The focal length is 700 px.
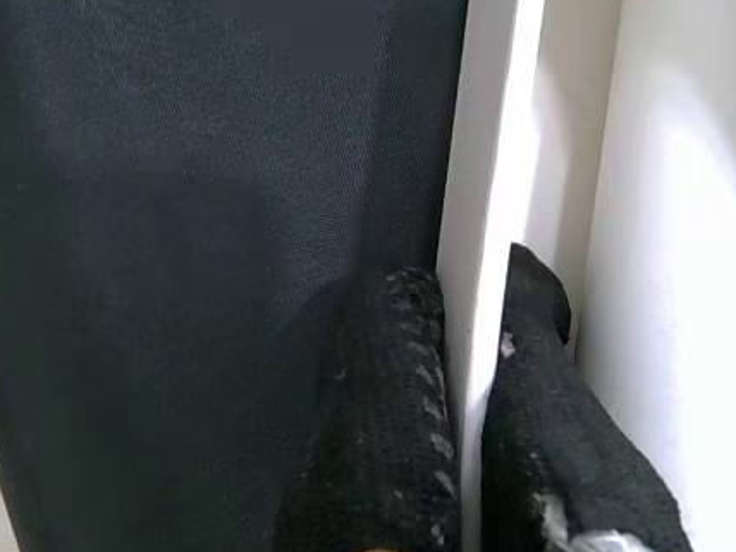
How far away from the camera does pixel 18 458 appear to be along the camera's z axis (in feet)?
0.346

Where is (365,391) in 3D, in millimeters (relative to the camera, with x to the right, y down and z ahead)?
(0, 11, 64)

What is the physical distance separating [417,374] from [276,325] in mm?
43

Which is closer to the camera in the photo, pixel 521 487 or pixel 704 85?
pixel 521 487

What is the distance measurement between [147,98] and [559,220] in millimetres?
64

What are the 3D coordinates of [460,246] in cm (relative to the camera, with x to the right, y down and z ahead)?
(1.1, -0.3, 8.0)

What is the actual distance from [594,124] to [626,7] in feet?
0.058

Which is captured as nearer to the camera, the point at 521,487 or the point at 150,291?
the point at 521,487

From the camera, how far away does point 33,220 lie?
0.104 m

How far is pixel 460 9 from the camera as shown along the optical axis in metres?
0.104

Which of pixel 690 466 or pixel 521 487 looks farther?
pixel 690 466

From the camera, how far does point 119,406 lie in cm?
10.4

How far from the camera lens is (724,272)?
8.7cm

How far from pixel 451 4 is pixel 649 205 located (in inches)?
1.68

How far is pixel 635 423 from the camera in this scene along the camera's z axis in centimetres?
8.6

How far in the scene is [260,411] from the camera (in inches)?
4.11

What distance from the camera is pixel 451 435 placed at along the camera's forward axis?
63 millimetres

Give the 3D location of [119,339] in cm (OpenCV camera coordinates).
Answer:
(-3.8, 1.0, 10.4)

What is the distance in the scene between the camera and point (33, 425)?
105 mm

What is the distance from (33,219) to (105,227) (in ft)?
0.036

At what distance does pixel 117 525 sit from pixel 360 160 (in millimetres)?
67
